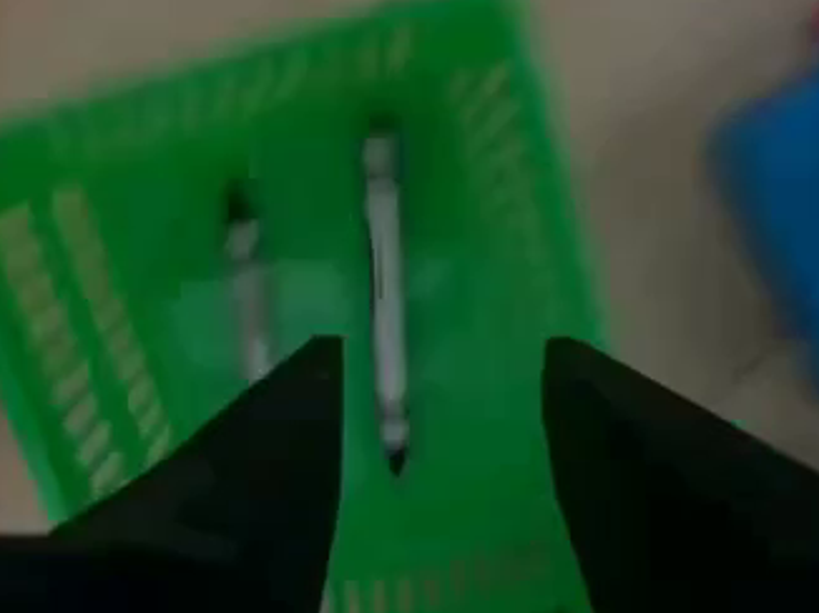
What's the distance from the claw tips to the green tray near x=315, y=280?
~10.1 cm

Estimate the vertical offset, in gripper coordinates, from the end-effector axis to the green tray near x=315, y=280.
2.6 cm down

